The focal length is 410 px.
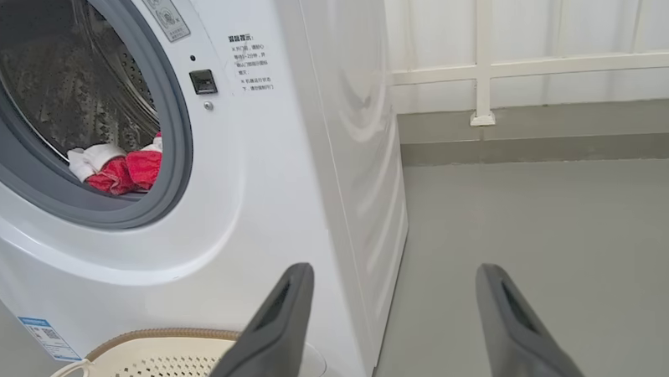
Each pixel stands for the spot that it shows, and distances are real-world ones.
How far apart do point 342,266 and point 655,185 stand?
922 mm

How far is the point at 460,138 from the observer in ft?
4.015

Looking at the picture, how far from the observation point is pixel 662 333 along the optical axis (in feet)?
1.895

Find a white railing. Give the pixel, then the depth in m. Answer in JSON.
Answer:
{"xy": [600, 59], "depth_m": 1.152}

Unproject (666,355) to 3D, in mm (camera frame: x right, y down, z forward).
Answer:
(504, 251, 542)

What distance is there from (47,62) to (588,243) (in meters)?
1.075

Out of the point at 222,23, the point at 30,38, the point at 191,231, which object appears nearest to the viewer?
the point at 222,23

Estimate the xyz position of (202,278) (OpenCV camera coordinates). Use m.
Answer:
(-0.172, 0.118, 0.547)

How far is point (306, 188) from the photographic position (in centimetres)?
43.5

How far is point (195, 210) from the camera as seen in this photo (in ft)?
1.700

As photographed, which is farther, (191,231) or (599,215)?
(599,215)

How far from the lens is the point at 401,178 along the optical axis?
0.895 metres

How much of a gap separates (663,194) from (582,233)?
26.9 centimetres

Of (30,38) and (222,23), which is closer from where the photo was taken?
(222,23)

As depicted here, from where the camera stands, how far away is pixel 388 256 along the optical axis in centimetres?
74.8

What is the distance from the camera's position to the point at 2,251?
2.077 ft

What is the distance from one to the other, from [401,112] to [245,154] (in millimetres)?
1108

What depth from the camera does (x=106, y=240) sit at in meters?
0.588
